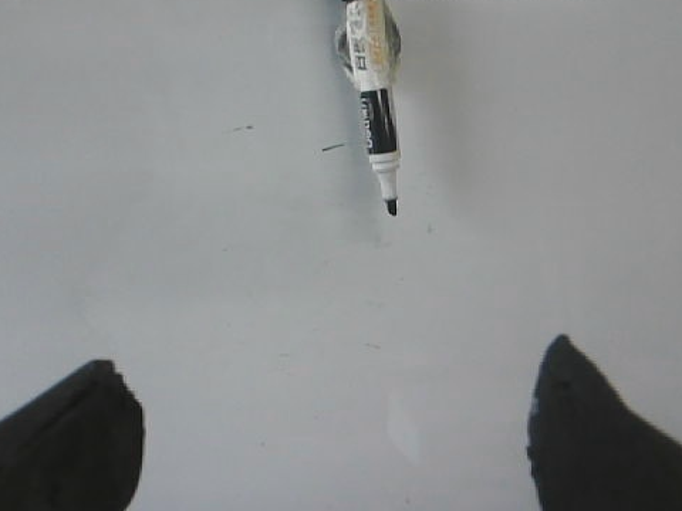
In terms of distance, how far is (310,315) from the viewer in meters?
0.367

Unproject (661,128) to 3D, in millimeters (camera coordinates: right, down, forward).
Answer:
(156, -62, 342)

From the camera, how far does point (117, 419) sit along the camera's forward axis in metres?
0.105

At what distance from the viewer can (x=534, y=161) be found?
34.6cm

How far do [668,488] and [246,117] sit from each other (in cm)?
28.5

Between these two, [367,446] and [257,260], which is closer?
[257,260]

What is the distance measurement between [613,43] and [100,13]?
238 millimetres

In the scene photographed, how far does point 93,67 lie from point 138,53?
0.88 inches

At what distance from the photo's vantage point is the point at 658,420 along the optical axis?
39.2cm

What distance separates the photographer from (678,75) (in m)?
0.335

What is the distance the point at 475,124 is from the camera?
13.36 inches

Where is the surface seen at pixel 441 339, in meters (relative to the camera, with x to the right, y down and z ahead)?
(0.054, 0.045, 0.373)

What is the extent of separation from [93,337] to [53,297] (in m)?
0.029

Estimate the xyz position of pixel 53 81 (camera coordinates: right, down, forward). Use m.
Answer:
(-0.135, -0.081, 0.327)

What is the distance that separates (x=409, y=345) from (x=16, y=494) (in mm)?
304

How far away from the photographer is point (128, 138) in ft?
1.103

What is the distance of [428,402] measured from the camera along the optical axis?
0.384 metres

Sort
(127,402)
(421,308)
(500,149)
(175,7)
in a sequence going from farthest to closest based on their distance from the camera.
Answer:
(421,308), (500,149), (175,7), (127,402)

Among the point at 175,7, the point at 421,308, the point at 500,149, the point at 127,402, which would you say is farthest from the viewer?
the point at 421,308

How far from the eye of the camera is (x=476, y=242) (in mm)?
357

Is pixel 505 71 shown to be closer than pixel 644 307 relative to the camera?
Yes

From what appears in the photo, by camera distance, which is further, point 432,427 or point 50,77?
point 432,427

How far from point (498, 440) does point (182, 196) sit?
0.717 feet
